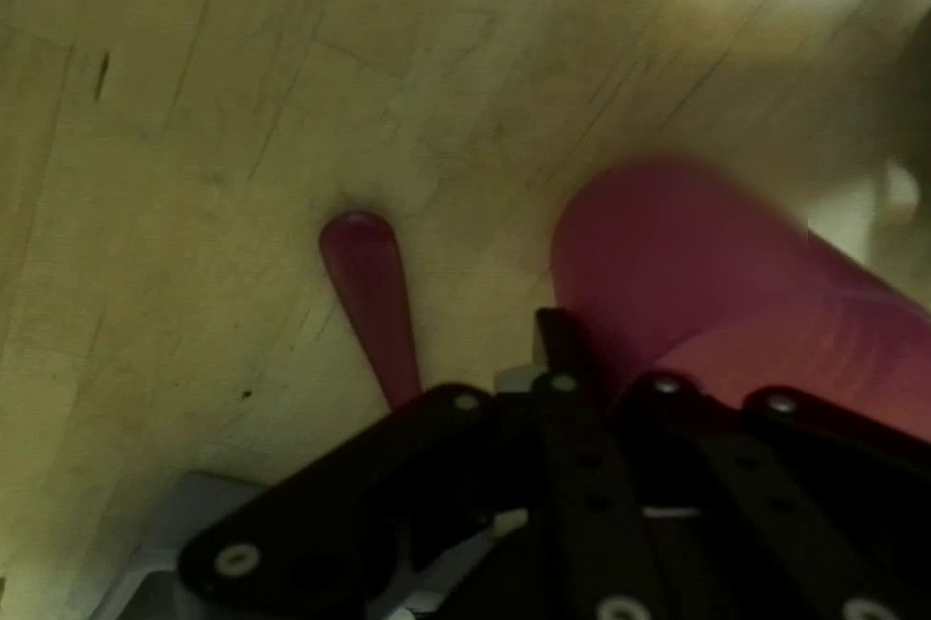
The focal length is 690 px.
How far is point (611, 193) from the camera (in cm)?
18.5
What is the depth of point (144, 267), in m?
0.198
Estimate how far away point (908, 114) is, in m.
0.195
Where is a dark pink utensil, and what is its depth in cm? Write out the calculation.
Pixel: (358, 245)
Edges: (348, 318), (407, 298)
Size in pixels = sqrt((407 - 348)^2 + (318 - 298)^2) = 62 px
Real size ≈ 1.9 cm
Distance from the camera = focal length * real size / size in pixels = 690 * 1.9 / 62 = 21.1 cm
